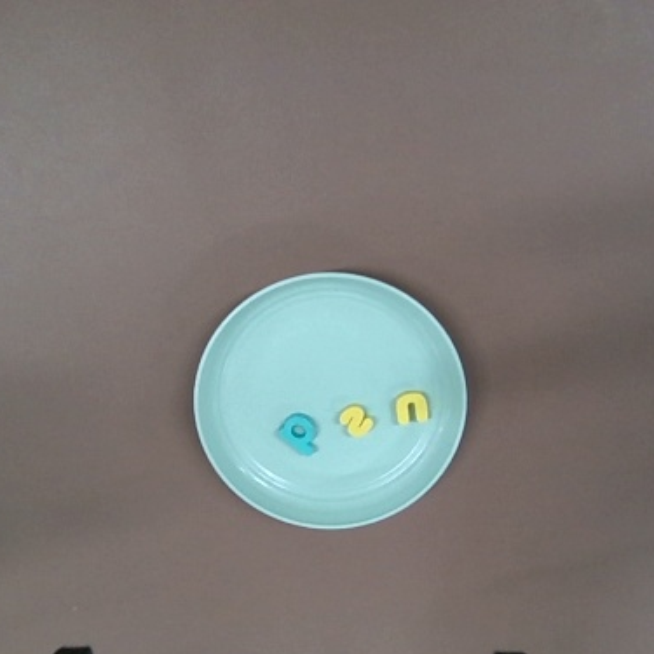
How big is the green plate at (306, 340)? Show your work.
Physical span ≈ 20.0 cm
Edge pixels: (236, 494), (424, 307)
Span in the image = √((424 − 236)² + (494 − 307)²) = 265 px
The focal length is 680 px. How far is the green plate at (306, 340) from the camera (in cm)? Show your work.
Depth = focal length × physical span / span in the image = 680 × 20.0 / 265 = 51.3 cm
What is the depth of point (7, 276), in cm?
48.2
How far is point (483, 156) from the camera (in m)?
0.454
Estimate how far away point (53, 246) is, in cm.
47.4
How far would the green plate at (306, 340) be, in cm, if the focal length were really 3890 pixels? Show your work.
Depth = focal length × physical span / span in the image = 3890 × 20.0 / 265 = 293.6 cm
